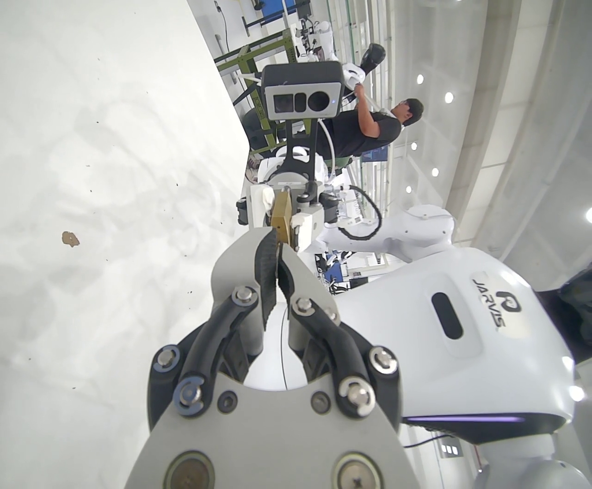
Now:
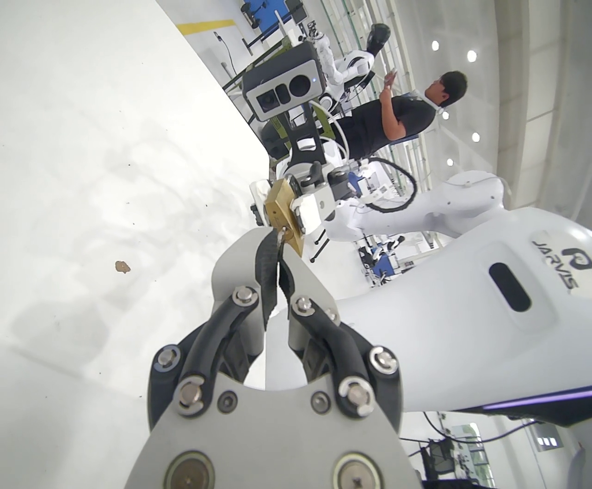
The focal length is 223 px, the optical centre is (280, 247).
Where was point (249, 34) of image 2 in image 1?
[250, 13]
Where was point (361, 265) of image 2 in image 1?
[315, 268]
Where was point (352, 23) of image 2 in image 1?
[351, 35]
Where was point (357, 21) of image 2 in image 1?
[356, 35]
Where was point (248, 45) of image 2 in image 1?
[246, 25]
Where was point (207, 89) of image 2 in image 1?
[199, 59]
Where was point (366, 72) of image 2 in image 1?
[353, 85]
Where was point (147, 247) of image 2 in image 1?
[107, 224]
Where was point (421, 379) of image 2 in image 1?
hidden
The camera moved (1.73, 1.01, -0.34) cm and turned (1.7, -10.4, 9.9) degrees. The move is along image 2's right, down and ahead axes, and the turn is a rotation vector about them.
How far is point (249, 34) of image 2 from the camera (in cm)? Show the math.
In image 1: (250, 13)
Lens distortion: too large to triangulate
Estimated depth ≈ 392.0 cm
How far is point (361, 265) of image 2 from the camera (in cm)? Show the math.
In image 1: (315, 268)
Lens distortion: small
Corrected for the turn = (315, 268) rotated by (-1.7, 10.4, -9.9) degrees = (362, 266)
Shift in x = 362 - 361 = 1 px, too small to triangulate
Estimated depth ≈ 564.3 cm
